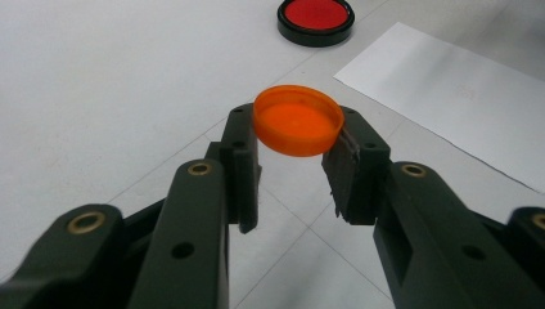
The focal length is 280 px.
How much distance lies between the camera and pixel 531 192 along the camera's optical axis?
0.16 metres

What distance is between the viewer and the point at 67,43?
0.788ft

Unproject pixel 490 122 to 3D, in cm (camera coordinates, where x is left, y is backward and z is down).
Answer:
(-15.1, -19.1, -2.1)

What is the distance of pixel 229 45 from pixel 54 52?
14.7cm

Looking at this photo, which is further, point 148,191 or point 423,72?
point 423,72

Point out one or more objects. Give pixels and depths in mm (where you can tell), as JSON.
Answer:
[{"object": "red disc", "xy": [315, 16], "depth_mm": 242}, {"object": "orange cap", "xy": [297, 120]}]

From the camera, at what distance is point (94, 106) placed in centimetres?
19.8

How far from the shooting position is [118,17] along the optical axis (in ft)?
0.87

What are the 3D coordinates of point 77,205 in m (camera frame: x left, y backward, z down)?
(0.109, -0.155, 0.029)

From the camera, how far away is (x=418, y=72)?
220 mm

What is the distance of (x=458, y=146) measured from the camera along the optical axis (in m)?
0.18

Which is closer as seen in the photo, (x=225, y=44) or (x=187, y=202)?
(x=187, y=202)

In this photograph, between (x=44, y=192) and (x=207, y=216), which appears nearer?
(x=207, y=216)

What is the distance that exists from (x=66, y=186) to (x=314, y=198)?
0.477ft

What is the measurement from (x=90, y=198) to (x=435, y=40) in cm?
29.0

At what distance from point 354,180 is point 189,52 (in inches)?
7.94

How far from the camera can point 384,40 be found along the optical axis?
0.24m

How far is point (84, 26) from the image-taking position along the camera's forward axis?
25.5cm
